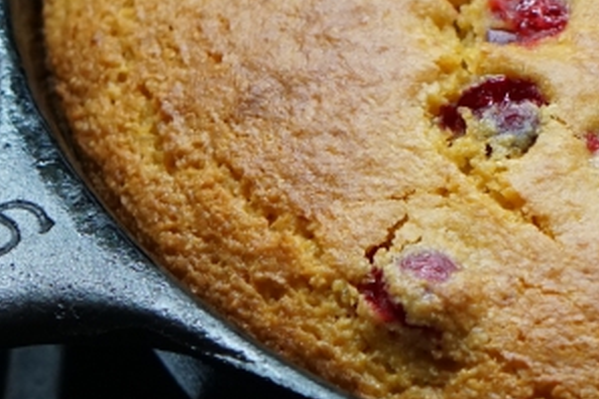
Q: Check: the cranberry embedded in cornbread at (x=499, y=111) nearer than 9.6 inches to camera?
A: No.
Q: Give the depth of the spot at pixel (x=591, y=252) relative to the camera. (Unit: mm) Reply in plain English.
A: The spot at pixel (x=591, y=252) appears at a camera distance of 373 millimetres.
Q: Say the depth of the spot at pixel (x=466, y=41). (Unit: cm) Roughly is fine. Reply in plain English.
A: Seen from the camera, the spot at pixel (x=466, y=41) lies at a depth of 40 centimetres.
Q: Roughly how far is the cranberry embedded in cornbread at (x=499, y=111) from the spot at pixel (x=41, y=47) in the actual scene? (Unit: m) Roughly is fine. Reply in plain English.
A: A straight line from the cranberry embedded in cornbread at (x=499, y=111) to the spot at pixel (x=41, y=47) would be 0.08 metres long.
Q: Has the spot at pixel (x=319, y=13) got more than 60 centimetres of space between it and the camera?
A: No.
